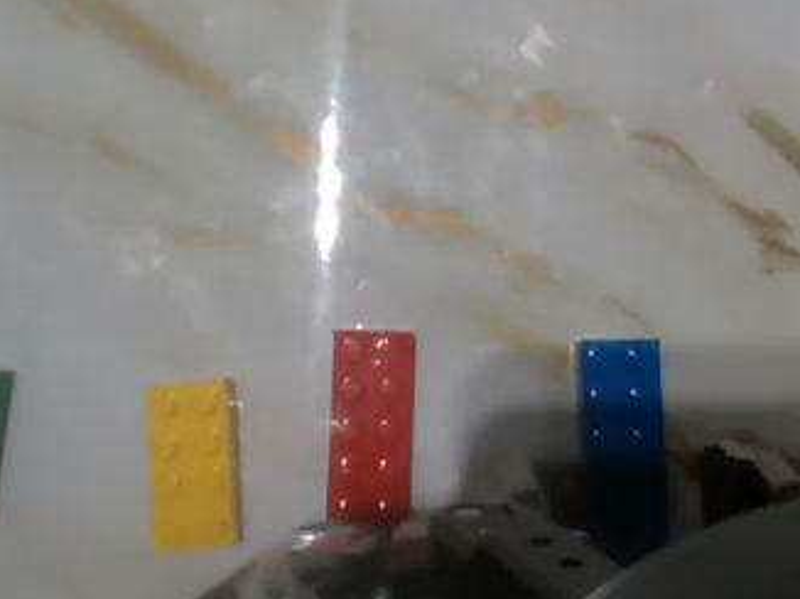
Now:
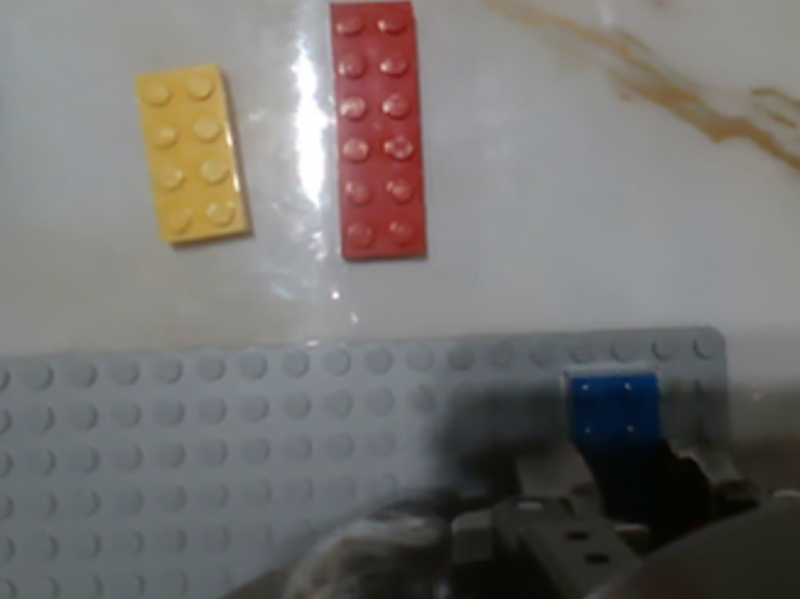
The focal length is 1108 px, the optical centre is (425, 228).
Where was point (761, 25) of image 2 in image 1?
[748, 370]
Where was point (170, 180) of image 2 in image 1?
[169, 488]
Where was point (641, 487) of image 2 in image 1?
out of view
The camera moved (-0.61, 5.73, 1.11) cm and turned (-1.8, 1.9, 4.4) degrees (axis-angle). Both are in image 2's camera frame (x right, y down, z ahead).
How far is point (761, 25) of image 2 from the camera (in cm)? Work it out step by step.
In image 1: (748, 370)
Lens distortion: small
With the camera's turn undone = (748, 370) rotated by (1.8, -1.9, -4.4) degrees = (716, 310)
Shift in y = 310 - 25 = 285 px
Pixels from centre = 310 - 228 = 82 px
Depth = (focal length * move down - pixels from centre * move ahead) / shift = (1108 * 5.73 - 82 * 1.11) / 285 = (6348.84 - 91.02) / 285 = 6257.82 / 285 = 22.0 cm
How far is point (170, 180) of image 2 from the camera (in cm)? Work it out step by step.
In image 1: (169, 488)
Lens distortion: small
With the camera's turn undone = (169, 488) rotated by (1.8, -1.9, -4.4) degrees = (151, 474)
Shift in y = 474 - 180 = 294 px
Pixels from centre = 474 - 228 = 246 px
Depth = (focal length * move down - pixels from centre * move ahead) / shift = (1108 * 5.73 - 246 * 1.11) / 294 = (6348.84 - 273.06) / 294 = 6075.78 / 294 = 20.7 cm
